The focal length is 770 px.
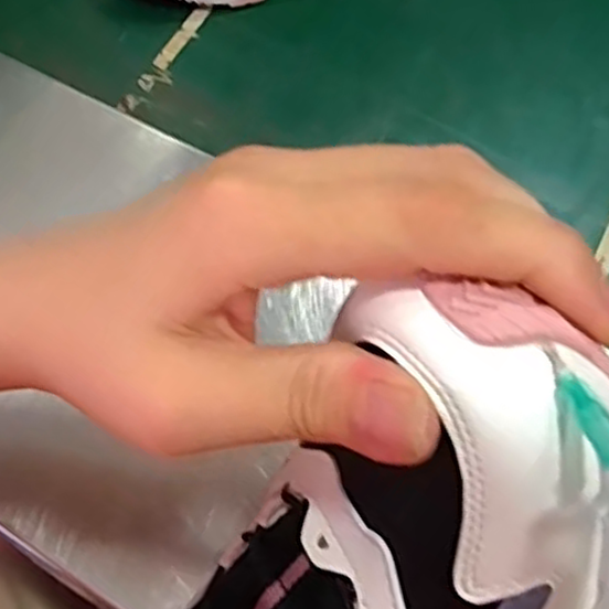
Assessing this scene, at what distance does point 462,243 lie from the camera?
0.501 ft

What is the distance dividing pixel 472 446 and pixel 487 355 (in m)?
0.02

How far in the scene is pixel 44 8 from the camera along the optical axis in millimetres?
539

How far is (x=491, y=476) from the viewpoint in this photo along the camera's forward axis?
15.4cm

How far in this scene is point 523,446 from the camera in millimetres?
151

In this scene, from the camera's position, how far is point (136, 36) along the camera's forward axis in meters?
0.53

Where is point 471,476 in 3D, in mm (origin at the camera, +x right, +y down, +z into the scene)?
(31, 32, 155)

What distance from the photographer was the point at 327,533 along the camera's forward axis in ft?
0.65

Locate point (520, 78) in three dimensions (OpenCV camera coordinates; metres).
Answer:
(0.146, -0.157, 0.554)

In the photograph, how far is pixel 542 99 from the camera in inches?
21.51

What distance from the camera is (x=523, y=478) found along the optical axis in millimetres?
153

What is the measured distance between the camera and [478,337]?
0.15 metres

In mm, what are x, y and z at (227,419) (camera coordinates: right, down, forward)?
(-17, 25, 168)
